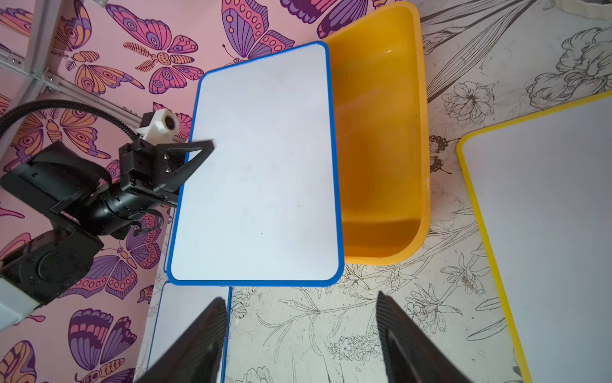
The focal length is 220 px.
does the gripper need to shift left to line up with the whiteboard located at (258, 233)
yes

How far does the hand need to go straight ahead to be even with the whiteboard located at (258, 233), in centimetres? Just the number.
13.1

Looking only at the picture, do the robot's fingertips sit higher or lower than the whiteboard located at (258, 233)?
lower

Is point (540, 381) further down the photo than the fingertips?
yes

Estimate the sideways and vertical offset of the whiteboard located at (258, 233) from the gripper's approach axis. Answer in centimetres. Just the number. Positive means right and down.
(-4.9, 6.2)

